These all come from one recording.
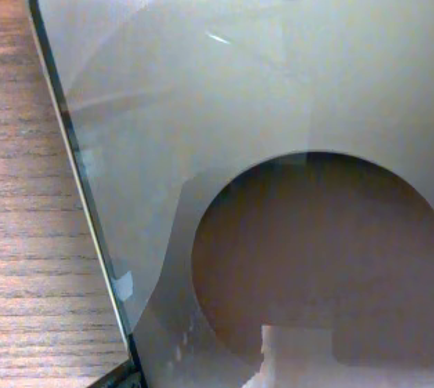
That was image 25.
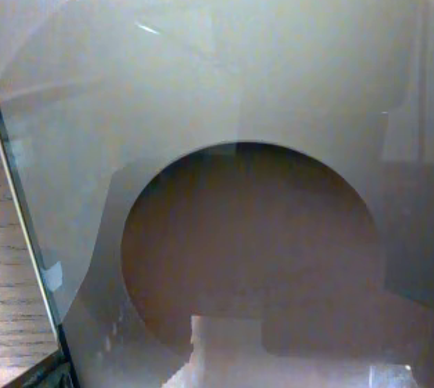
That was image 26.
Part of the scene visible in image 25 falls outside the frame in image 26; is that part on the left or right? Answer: left
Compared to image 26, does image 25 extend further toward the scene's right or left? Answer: left
